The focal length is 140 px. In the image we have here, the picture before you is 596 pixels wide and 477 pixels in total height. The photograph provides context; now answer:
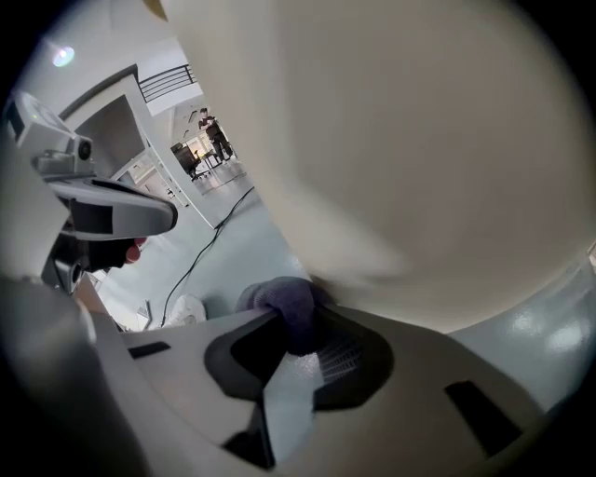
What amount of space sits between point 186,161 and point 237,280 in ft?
12.435

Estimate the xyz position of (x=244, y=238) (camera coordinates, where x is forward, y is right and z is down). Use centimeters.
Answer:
(48.6, -19.9, 1.5)

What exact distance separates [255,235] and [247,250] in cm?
6.5

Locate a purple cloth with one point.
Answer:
[279,302]

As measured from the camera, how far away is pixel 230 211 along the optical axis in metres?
0.669

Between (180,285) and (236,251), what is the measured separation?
10.42 inches

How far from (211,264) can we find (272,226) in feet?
0.837

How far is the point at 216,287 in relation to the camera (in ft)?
1.207

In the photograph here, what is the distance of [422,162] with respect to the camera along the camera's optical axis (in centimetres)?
6.4

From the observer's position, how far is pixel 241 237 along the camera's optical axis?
49.7cm

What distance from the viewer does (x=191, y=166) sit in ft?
8.580

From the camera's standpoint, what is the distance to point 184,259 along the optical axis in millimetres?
510

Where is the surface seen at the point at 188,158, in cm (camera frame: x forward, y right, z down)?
(258.8, -264.3, -179.2)

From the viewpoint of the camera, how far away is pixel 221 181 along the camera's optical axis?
4.797ft

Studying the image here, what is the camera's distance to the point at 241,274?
14.79 inches
